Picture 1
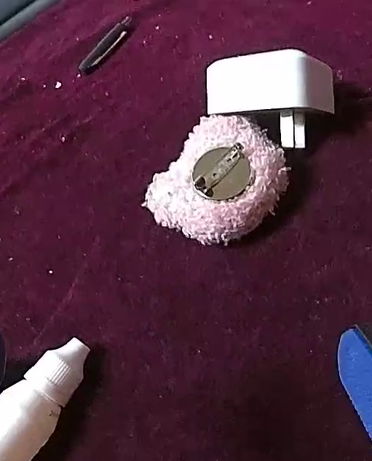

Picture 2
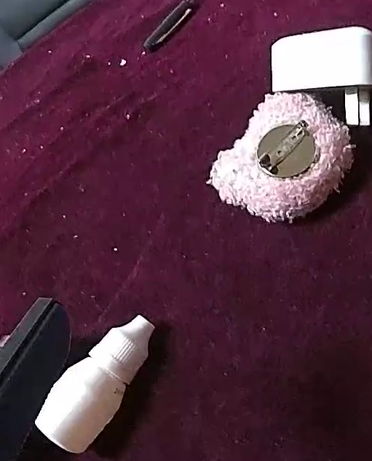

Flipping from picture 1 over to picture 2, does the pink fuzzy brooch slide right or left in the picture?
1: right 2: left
1: right
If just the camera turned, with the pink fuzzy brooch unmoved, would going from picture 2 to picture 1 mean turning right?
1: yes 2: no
1: yes
